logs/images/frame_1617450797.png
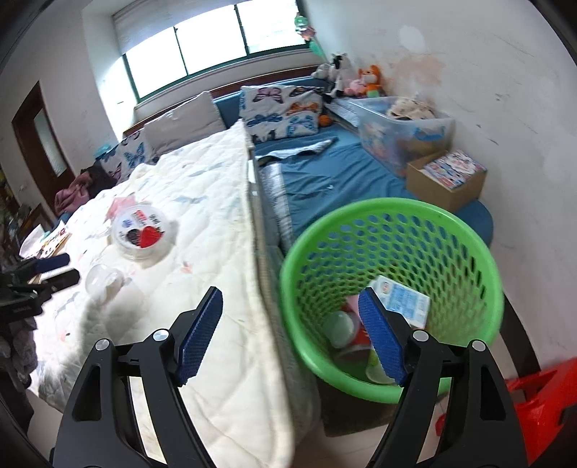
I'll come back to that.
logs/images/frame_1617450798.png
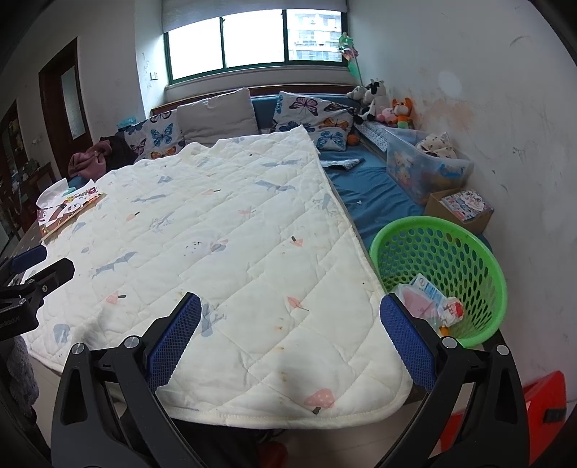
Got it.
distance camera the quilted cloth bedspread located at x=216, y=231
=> 0.323 m
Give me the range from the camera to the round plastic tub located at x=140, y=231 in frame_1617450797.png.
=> 0.251 m
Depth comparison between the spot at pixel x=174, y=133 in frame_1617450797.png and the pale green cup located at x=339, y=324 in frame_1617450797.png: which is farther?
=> the spot at pixel x=174, y=133 in frame_1617450797.png
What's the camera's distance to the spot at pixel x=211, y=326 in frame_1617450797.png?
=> 0.092 m
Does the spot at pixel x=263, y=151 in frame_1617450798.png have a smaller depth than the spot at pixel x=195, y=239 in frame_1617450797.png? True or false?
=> false
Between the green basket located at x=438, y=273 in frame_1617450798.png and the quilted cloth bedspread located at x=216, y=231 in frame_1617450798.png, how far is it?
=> 0.463 m
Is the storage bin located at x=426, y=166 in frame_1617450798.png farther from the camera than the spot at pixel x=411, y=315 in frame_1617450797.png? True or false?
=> true
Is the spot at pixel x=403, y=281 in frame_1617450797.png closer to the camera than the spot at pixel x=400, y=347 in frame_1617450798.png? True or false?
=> false
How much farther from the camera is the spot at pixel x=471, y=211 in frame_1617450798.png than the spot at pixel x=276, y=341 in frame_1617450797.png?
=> 0.515 m
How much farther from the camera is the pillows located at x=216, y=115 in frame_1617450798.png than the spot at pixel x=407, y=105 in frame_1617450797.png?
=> 0.717 m
